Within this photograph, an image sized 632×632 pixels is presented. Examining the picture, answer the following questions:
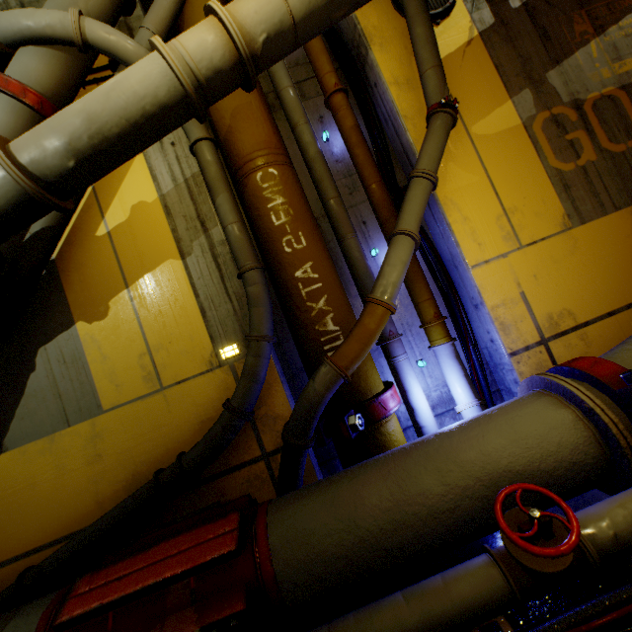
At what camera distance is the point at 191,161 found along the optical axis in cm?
367

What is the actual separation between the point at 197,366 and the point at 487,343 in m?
3.35

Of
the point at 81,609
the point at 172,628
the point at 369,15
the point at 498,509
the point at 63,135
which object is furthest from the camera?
the point at 369,15

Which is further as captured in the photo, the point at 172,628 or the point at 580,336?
the point at 580,336

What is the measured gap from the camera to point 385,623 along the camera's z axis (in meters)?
1.69

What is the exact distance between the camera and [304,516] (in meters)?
2.22

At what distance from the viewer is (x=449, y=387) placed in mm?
3537

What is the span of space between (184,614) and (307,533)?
0.89 metres

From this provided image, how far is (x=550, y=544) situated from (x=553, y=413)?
97 centimetres

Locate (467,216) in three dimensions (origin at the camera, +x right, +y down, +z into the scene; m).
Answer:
(1.75, -1.14, 3.64)

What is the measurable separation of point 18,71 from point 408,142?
3.98 m

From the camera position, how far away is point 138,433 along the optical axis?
11.0 ft

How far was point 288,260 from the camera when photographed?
10.9 feet

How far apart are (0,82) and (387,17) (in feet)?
13.7

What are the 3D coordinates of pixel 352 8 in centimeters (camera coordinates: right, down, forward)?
(33, -278, 285)

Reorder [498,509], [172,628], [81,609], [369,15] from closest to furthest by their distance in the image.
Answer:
1. [498,509]
2. [172,628]
3. [81,609]
4. [369,15]

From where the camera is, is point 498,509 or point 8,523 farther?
point 8,523

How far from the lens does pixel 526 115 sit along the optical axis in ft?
12.4

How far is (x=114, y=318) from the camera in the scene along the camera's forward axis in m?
3.47

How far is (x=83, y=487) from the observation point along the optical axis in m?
3.29

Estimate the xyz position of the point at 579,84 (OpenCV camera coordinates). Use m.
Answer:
(3.19, -2.81, 3.83)

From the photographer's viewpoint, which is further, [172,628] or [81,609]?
[81,609]

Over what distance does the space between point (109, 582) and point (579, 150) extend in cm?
614
